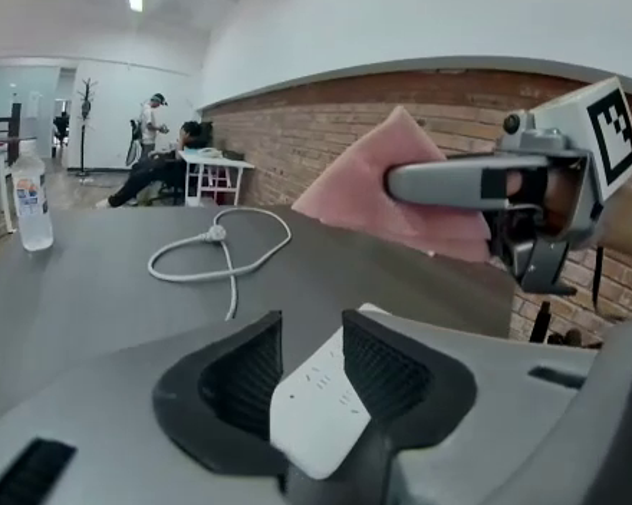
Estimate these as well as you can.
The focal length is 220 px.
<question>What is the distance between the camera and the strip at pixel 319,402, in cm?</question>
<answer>Roughly 19.2 centimetres</answer>
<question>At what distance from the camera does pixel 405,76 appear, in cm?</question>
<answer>Roughly 72.6 centimetres</answer>
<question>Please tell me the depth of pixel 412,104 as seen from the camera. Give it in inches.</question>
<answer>Roughly 29.4 inches</answer>
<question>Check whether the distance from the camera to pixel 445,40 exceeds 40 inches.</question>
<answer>No</answer>
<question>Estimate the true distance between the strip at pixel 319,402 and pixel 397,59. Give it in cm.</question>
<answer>Roughly 104.1 centimetres</answer>
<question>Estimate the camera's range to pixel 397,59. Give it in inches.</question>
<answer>Roughly 24.4 inches</answer>
